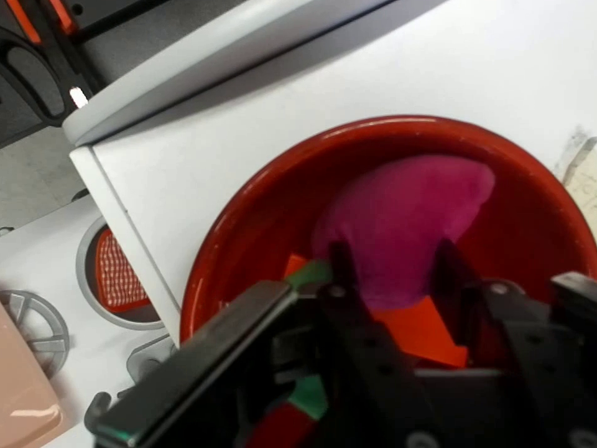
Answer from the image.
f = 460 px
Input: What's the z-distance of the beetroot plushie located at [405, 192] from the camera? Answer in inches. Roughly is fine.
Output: Roughly 6 inches.
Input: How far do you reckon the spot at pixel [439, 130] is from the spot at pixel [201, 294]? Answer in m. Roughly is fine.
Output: Looks like 0.10 meters.
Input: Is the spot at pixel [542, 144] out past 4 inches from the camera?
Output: Yes.
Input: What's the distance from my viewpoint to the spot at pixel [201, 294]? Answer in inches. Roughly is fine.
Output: 6 inches, roughly.
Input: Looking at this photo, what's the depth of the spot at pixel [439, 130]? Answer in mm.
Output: It's about 156 millimeters away.
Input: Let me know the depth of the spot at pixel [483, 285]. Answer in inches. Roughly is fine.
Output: Roughly 5 inches from the viewpoint.
